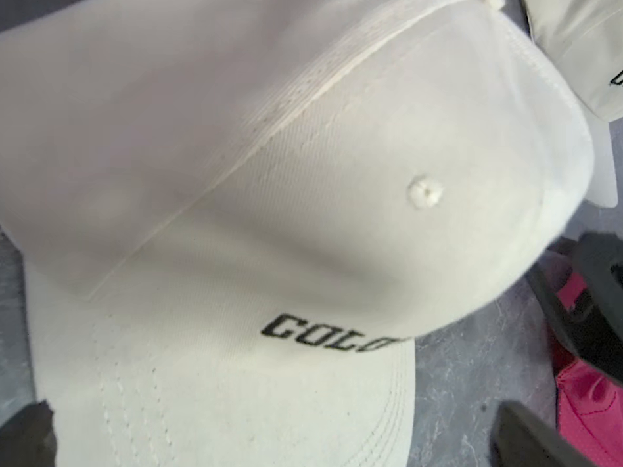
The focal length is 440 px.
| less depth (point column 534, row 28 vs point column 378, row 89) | point column 378, row 89 |
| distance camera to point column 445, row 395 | 280 mm |
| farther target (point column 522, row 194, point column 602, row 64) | point column 602, row 64 |
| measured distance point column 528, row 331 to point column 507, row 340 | 37 mm |
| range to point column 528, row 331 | 363 mm |
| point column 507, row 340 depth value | 336 mm |
